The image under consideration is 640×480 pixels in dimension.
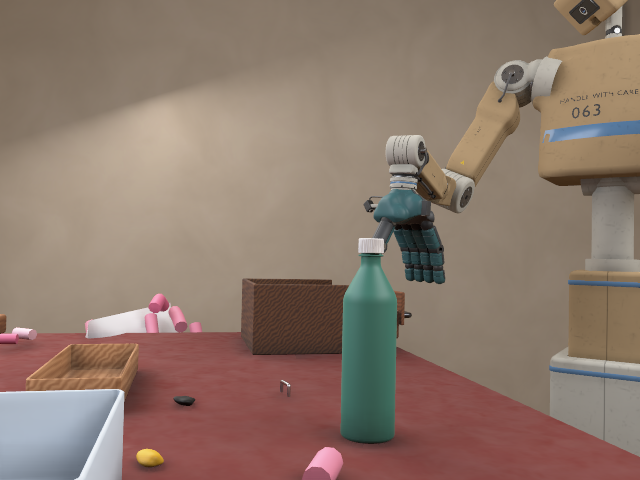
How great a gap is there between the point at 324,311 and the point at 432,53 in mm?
2278

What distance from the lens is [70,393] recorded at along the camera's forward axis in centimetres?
51.0

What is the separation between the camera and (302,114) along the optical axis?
2954mm

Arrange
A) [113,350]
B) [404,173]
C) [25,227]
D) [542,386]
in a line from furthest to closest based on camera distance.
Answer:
[542,386] > [25,227] > [404,173] > [113,350]

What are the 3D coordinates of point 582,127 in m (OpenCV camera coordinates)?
(0.649, -0.278, 1.478)

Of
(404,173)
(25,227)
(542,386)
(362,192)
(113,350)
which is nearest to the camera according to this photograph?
(113,350)

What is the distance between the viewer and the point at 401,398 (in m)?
0.85

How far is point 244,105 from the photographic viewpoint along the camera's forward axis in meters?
2.89

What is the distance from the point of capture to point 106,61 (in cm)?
275.9

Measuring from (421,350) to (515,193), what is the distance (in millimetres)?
979

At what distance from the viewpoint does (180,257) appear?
2814 mm

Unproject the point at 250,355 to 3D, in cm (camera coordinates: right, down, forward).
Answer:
(-13.6, 22.7, 117.4)

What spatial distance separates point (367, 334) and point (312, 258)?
2.32 m

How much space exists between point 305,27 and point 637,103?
6.221ft

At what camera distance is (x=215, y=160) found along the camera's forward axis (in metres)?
2.86

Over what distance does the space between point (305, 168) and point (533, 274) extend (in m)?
1.36

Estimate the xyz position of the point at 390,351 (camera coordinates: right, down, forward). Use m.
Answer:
(0.076, 0.120, 0.645)

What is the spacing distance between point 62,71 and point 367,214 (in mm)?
1575

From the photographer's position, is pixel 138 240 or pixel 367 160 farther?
pixel 367 160

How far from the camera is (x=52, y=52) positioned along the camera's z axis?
270.9 centimetres

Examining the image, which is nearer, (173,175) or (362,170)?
(173,175)

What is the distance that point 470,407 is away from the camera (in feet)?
2.64

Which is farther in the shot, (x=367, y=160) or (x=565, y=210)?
(x=565, y=210)
